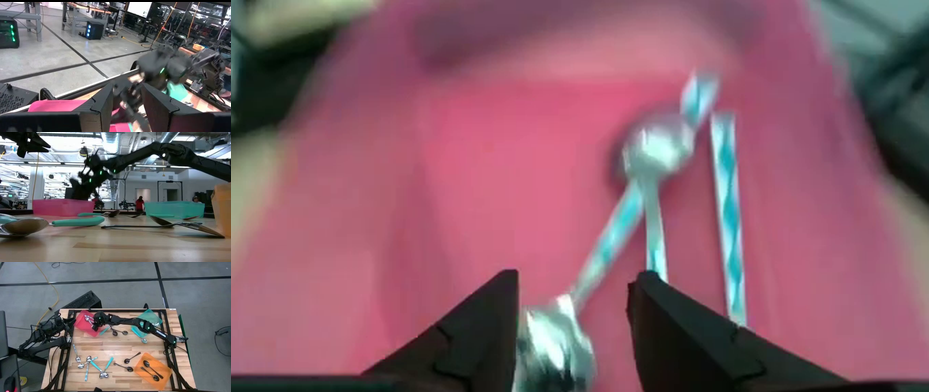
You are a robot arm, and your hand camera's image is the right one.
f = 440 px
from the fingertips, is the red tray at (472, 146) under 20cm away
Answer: yes
